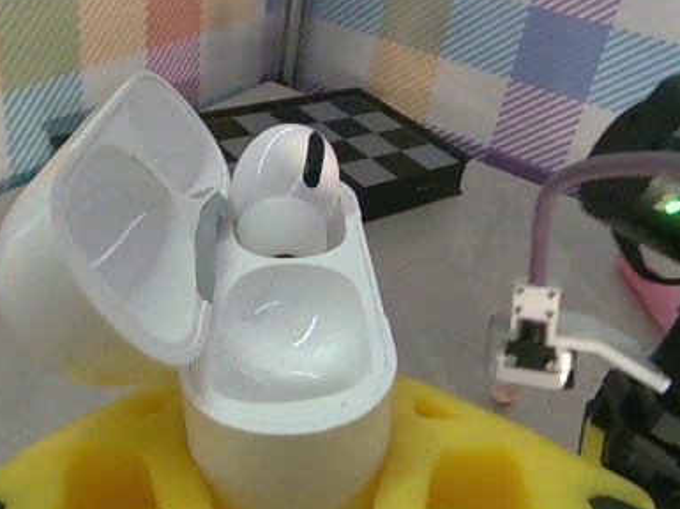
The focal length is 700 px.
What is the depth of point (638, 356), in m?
0.314
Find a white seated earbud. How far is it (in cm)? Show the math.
Location: (285, 181)
Opposite edges: (232, 189), (338, 189)
Apparent span = 338 - 232 = 106 px
Physical span ~ 1.4 cm
Depth = focal length * physical span / apparent span = 700 * 1.4 / 106 = 9.2 cm
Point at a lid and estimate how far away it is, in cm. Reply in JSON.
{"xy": [140, 184], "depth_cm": 7.6}
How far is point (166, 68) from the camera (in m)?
0.774
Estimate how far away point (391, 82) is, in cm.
89.6
